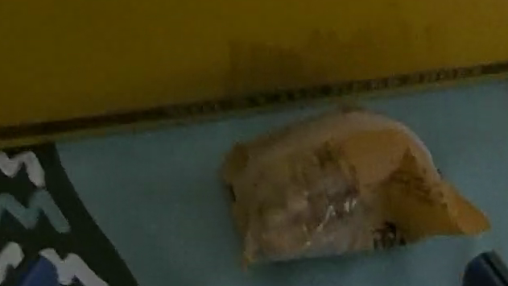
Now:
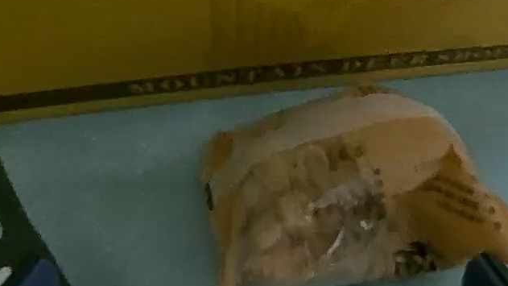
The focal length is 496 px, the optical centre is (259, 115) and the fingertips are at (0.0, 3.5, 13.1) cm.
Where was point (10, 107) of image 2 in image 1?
[68, 128]
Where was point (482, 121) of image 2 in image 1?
[447, 129]
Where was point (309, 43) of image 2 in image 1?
[306, 72]
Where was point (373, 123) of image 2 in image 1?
[351, 134]
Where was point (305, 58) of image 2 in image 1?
[303, 85]
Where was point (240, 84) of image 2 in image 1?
[253, 106]
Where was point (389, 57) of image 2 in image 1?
[369, 81]
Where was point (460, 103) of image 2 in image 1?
[429, 115]
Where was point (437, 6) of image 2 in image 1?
[410, 39]
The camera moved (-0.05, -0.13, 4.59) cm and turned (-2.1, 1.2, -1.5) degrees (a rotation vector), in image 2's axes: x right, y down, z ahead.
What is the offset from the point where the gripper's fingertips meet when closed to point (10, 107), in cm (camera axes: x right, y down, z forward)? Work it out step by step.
In image 1: (68, 128)
Lens distortion: too large to triangulate
Depth ≈ 14.9 cm
Right of the camera ≈ -8.2 cm
Down from the camera ≈ -0.2 cm
Offset = (right, down, depth) - fingertips = (-8.2, -0.2, 14.9) - (0.0, 3.5, 13.1) = (-8.2, -3.7, 1.8) cm
Would the fingertips close on that exact spot? no
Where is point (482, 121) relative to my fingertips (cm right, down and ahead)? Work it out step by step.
In image 1: (447, 129)
Lens distortion: too large to triangulate
Depth ≈ 16.7 cm
Right of the camera ≈ 8.1 cm
Down from the camera ≈ 0.2 cm
Offset = (right, down, depth) - fingertips = (8.1, 0.2, 16.7) - (0.0, 3.5, 13.1) = (8.1, -3.3, 3.6) cm
Would the fingertips close on that exact spot? no
